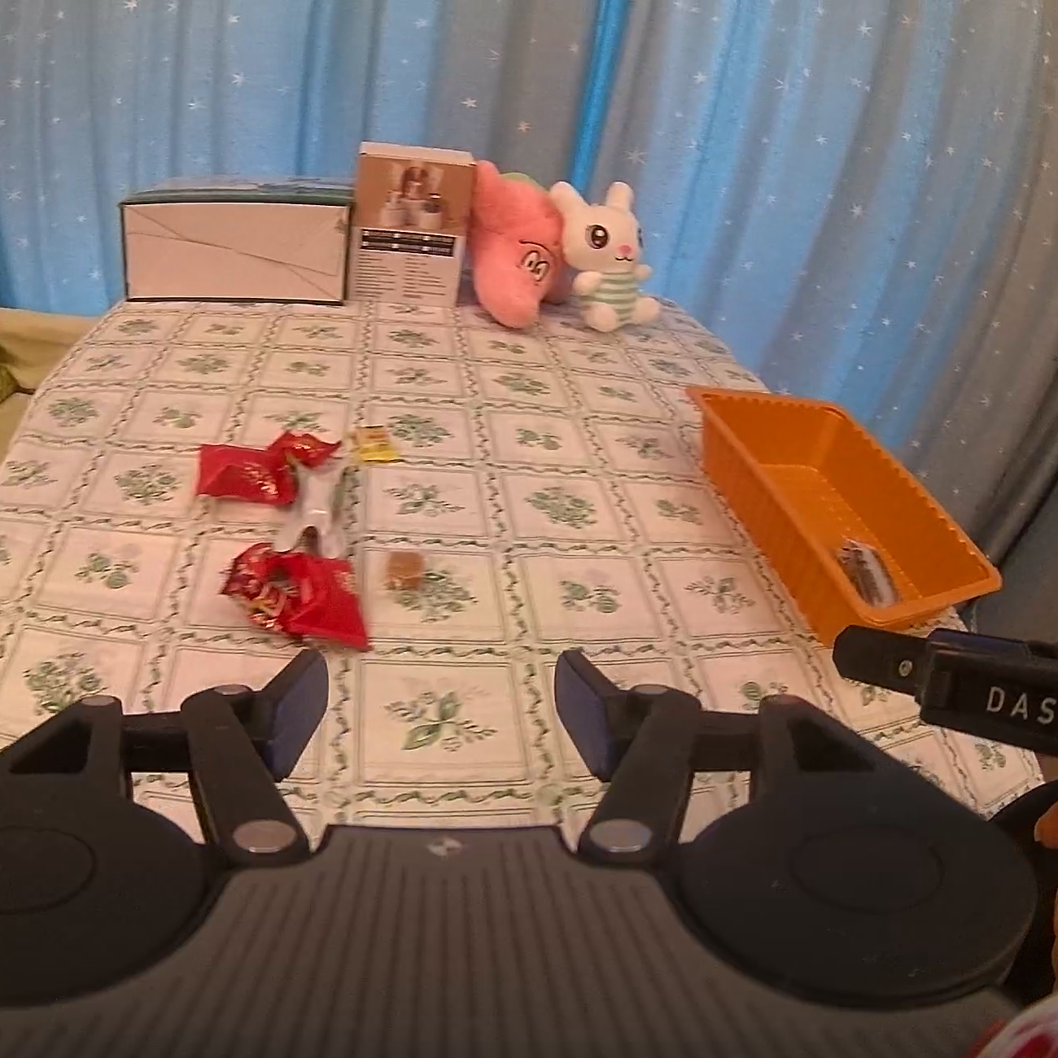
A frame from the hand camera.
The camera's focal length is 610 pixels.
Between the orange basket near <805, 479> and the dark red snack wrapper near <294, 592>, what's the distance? 491 mm.
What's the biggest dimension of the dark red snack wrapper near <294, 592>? 74 mm.
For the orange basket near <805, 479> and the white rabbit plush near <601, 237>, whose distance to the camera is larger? The white rabbit plush.
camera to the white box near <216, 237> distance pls 604 mm.
